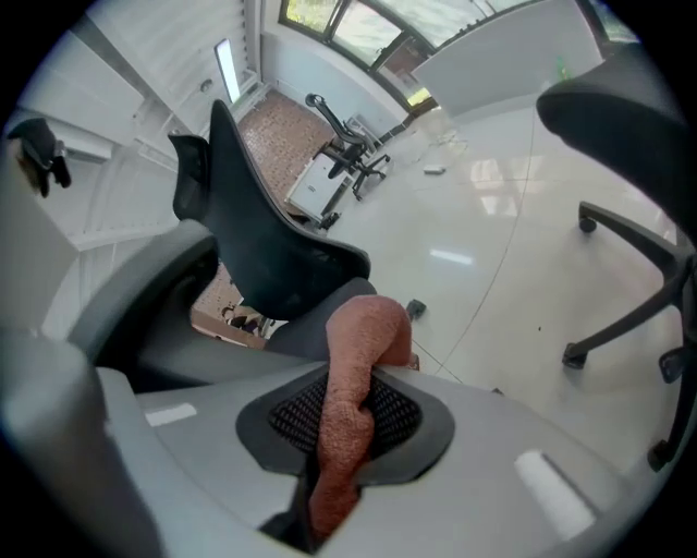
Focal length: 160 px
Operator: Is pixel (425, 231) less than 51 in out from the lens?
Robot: Yes
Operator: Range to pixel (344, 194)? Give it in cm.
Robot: About 259.1 cm
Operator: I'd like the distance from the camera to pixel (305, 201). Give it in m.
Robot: About 2.660 m
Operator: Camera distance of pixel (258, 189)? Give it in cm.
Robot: About 26.1 cm
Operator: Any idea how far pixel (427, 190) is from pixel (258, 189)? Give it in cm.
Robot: About 103.4 cm
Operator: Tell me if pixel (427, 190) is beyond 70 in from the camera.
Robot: No
